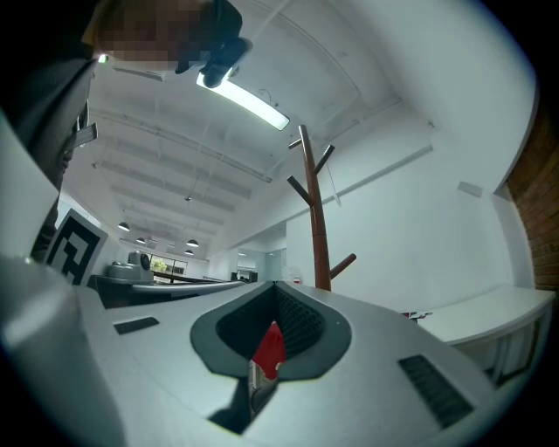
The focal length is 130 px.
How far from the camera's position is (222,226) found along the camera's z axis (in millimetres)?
6004

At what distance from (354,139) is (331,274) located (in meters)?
2.018

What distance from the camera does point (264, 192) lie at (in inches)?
130.69

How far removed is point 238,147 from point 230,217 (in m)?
3.340

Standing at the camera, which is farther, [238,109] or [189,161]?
[189,161]

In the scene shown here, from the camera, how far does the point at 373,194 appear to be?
4.068ft

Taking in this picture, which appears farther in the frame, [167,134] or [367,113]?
[167,134]

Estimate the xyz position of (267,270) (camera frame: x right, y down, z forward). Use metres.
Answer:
(-0.377, 2.124, 5.328)

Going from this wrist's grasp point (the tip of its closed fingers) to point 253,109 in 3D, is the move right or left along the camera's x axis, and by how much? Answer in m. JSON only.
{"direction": "left", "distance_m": 0.267}

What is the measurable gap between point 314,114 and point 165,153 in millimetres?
3429

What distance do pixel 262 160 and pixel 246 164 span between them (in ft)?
1.239

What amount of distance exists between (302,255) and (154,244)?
7.083 metres

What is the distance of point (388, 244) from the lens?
3.328 ft

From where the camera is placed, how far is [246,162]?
9.192ft

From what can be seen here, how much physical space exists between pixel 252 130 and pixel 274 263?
453.6cm

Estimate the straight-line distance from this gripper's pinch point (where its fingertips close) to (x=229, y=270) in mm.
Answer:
5087

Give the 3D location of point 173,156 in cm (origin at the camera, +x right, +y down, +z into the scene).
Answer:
(-259.5, -158.2, 264.5)

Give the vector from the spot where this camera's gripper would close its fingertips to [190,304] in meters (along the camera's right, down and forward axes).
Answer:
(-0.044, -0.003, -0.044)

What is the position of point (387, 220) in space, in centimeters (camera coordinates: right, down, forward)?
(107.7, 0.9, 107.0)

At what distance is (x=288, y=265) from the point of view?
1.998m

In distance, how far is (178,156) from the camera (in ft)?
8.770

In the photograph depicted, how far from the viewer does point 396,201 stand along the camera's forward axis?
40.18 inches

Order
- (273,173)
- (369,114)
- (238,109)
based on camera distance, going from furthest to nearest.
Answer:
1. (273,173)
2. (238,109)
3. (369,114)

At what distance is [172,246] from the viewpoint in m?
5.433

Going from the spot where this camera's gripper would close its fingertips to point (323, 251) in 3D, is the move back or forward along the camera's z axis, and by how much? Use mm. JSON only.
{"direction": "forward", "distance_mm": 162}

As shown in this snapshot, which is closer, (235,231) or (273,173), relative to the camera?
(273,173)

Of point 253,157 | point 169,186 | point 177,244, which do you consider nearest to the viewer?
point 253,157
